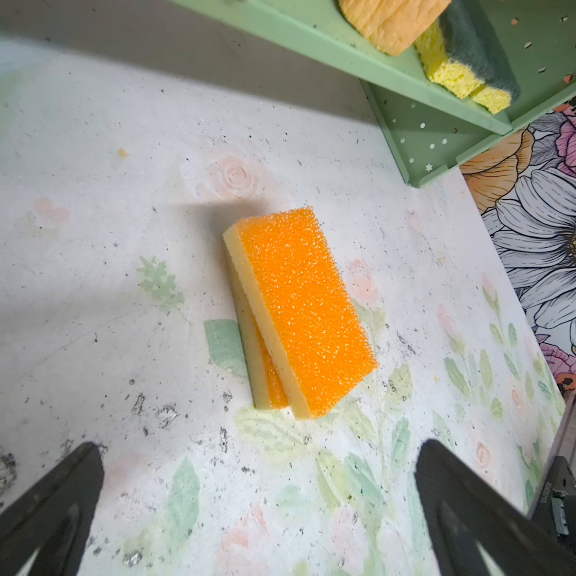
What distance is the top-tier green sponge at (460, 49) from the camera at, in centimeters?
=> about 19.8 centimeters
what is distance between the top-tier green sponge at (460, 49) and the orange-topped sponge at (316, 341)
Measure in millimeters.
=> about 188 millimeters
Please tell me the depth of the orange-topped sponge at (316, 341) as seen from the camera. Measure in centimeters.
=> about 19.5 centimeters
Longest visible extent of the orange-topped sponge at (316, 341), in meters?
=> about 0.113 meters
